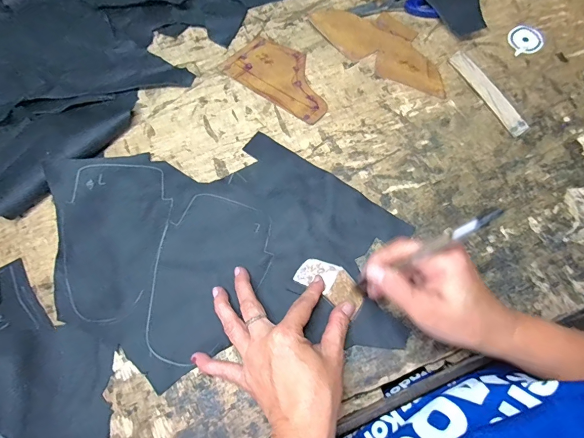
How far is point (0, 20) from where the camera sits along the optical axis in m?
0.446

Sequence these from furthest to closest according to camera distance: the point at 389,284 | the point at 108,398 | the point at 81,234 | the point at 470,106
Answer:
the point at 470,106 → the point at 81,234 → the point at 108,398 → the point at 389,284

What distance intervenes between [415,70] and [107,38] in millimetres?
378

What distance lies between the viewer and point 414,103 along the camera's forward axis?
410 millimetres

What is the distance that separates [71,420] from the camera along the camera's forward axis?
299 millimetres

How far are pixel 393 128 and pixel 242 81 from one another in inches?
7.27

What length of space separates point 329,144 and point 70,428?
0.352m

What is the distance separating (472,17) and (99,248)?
1.621 feet

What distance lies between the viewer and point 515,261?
1.137 feet

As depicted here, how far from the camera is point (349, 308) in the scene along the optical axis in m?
0.327

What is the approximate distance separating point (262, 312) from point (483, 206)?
0.801 feet

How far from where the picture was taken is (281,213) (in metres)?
0.365

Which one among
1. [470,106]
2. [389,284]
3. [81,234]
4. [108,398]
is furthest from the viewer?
[470,106]

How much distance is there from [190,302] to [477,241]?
0.284 metres

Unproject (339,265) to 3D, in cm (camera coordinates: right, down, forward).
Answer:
(4.6, 4.5, 34.5)

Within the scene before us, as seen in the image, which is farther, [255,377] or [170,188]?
[170,188]

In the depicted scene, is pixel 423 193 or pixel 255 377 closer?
pixel 255 377

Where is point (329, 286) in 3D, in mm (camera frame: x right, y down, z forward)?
(35, 63, 340)

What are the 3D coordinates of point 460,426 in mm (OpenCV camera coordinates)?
(121, 149, 259)

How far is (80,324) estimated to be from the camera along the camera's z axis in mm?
336

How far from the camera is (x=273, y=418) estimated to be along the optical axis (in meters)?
0.279

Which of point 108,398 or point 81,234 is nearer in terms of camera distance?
point 108,398

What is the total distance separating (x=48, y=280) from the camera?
1.153 feet
